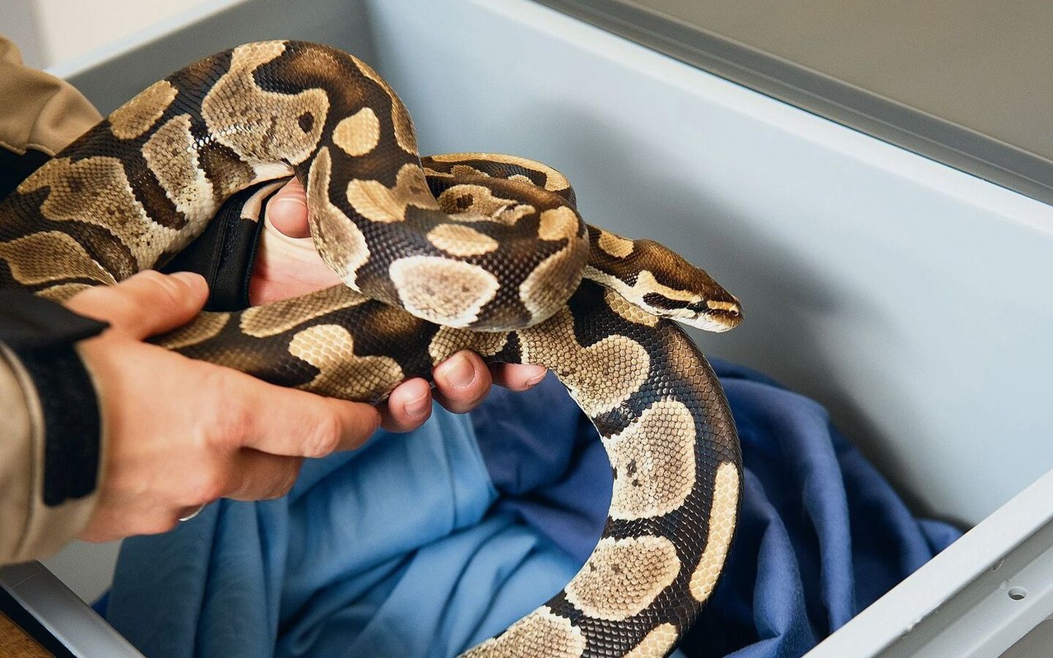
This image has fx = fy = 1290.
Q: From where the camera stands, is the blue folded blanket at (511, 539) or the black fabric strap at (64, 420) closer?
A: Should be the black fabric strap.
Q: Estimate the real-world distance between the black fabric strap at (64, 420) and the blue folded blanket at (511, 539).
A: 31.2 cm
